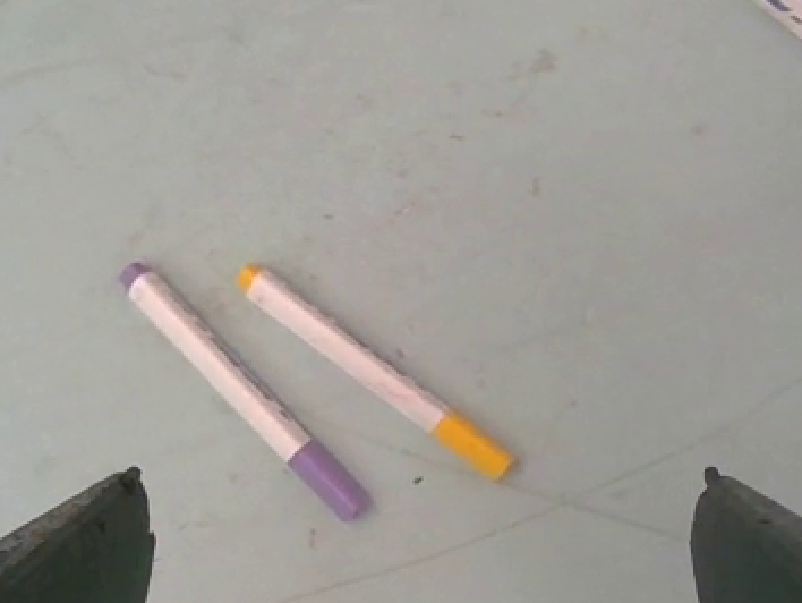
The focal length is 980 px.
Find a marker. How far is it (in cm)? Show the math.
Location: (177, 325)
Edges: (124, 269), (361, 513)
Span in pixels = √((361 - 124)² + (513 - 269)²) = 340 px
Physical span ≈ 12.4 cm
Depth = focal length · physical span / span in pixels = 980 · 12.4 / 340 = 35.7 cm
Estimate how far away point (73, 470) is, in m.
0.349
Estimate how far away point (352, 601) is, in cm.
35.2
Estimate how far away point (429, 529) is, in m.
0.361
